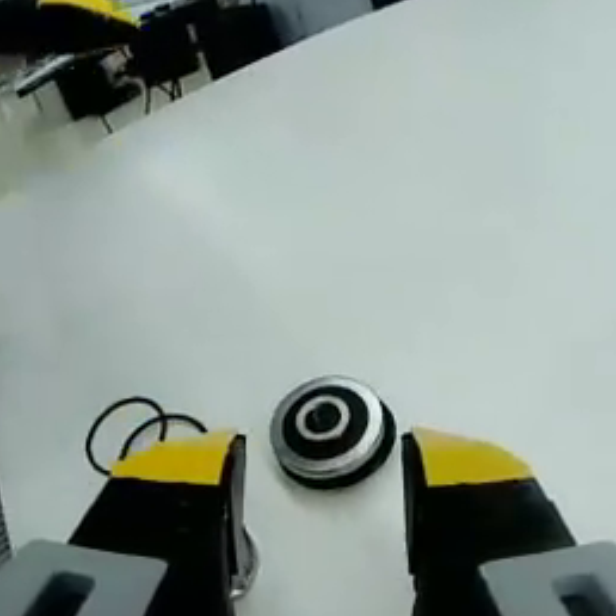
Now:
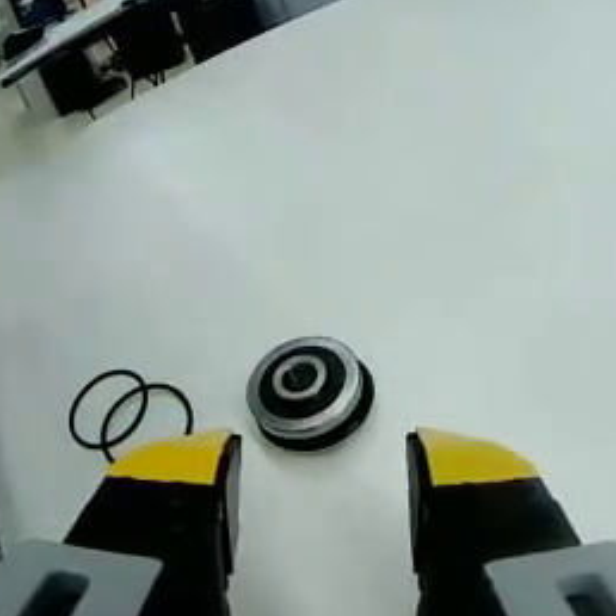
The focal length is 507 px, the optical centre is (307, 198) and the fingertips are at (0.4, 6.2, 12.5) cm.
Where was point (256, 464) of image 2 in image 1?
[276, 500]
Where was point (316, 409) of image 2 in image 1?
[338, 451]
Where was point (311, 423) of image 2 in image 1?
[333, 465]
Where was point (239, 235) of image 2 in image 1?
[258, 263]
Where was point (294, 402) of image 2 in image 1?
[318, 443]
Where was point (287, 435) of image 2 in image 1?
[309, 475]
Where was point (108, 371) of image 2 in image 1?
[126, 398]
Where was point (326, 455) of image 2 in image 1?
[346, 495]
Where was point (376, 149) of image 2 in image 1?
[396, 179]
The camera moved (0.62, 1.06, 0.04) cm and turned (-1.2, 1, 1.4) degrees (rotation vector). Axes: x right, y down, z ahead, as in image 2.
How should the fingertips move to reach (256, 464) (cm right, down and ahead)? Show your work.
Match in image 1: (276, 500)
Lens distortion: too large to triangulate
Depth ≈ 16.4 cm
Right of the camera ≈ -1.8 cm
Down from the camera ≈ 9.6 cm
Offset = (right, down, depth) - fingertips = (-1.8, 9.6, 16.4) - (0.4, 6.2, 12.5) = (-2.2, 3.4, 3.9) cm
Would the fingertips close on that exact spot? no
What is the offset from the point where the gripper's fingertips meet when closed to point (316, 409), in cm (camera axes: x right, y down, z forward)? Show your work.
Match in image 1: (338, 451)
Lens distortion: too large to triangulate
Depth ≈ 15.8 cm
Right of the camera ≈ 0.3 cm
Down from the camera ≈ 7.0 cm
Offset = (right, down, depth) - fingertips = (0.3, 7.0, 15.8) - (0.4, 6.2, 12.5) = (-0.1, 0.8, 3.3) cm
Would the fingertips close on that exact spot? no
